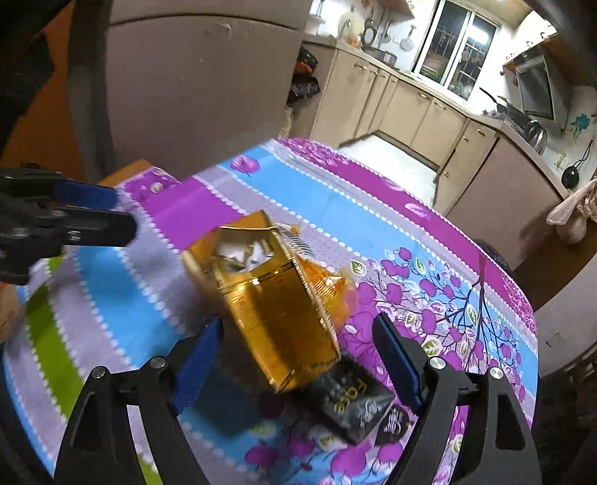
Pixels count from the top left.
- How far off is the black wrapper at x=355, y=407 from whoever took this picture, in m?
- 0.116 m
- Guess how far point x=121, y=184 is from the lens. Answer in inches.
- 11.6 in
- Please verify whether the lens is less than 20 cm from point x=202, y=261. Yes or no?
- Yes
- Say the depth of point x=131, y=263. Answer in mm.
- 159 mm
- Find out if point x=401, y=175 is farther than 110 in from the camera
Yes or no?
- No
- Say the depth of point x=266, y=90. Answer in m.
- 0.563 m
